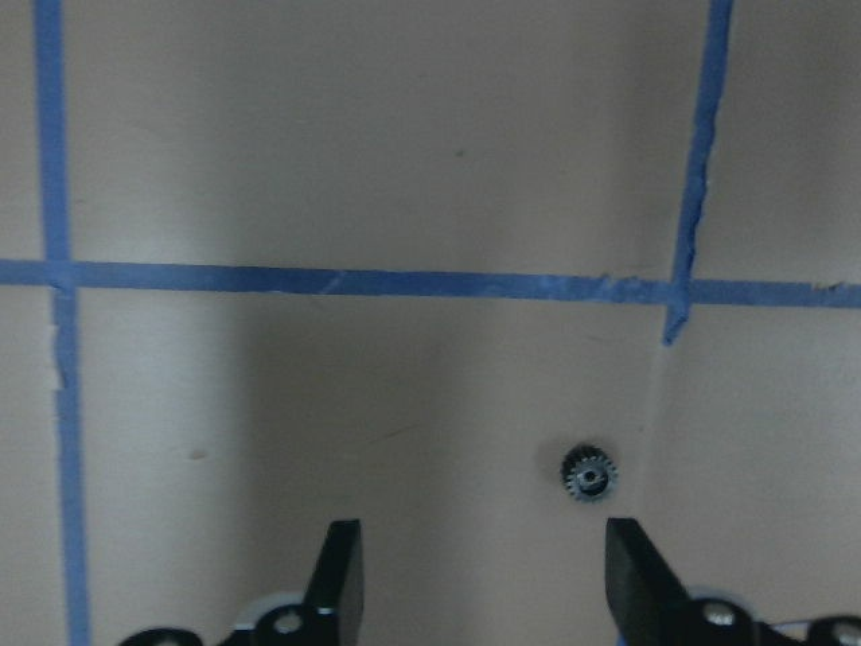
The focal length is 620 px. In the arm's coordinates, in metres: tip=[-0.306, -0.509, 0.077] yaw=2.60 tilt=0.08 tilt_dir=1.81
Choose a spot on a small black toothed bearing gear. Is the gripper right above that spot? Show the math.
Small black toothed bearing gear: pixel (589, 474)
Going straight down, the gripper lands at: (451, 422)
Gap right in the picture ≈ 0.058 m
Gap up in the picture ≈ -0.025 m
Picture right, in the arm's axes = (cos(yaw), sin(yaw)) = (cos(2.60), sin(2.60)) = (-0.857, 0.516)
Picture up, in the arm's axes = (-sin(yaw), cos(yaw)) = (-0.516, -0.857)
Move = gap right × picture right + gap up × picture up = 0.058 × (-0.857, 0.516) + (-0.025) × (-0.516, -0.857) = (-0.037, 0.051) m
Goal = tip + move = (-0.306, -0.509) + (-0.037, 0.051) = (-0.343, -0.458) m
Length of the move = √((-0.037)² + 0.051²) = 0.063 m
Lined up (within 0.02 m)? 0.063 ≥ 0.02, so no
